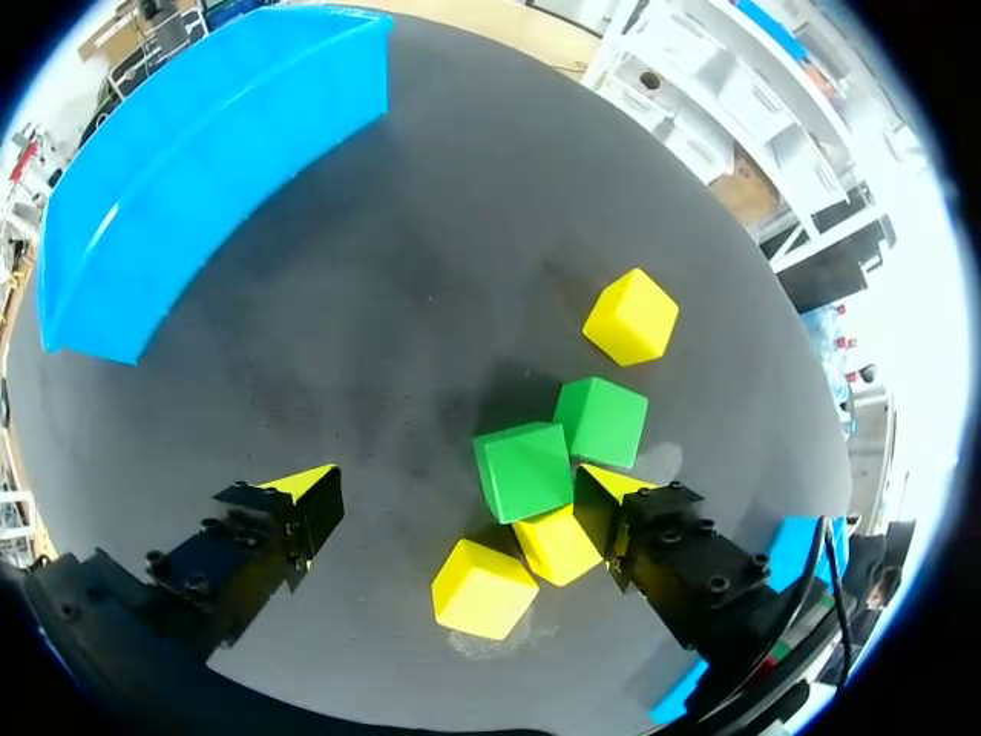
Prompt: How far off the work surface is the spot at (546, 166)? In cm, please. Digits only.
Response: 0.0

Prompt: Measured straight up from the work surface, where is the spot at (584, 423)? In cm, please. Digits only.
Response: 2.9

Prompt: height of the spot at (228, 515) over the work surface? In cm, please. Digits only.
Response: 6.2

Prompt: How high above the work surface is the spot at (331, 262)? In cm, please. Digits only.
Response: 0.0

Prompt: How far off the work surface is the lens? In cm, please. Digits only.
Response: 13.3

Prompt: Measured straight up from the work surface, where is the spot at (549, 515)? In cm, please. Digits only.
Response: 2.8

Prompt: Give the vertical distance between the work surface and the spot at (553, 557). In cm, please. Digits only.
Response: 3.0

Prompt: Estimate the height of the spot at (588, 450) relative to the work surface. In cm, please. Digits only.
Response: 2.8

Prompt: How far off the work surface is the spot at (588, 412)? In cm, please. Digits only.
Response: 2.9

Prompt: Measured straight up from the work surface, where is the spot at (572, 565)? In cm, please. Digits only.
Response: 3.0

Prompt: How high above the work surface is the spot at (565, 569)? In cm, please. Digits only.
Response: 3.0

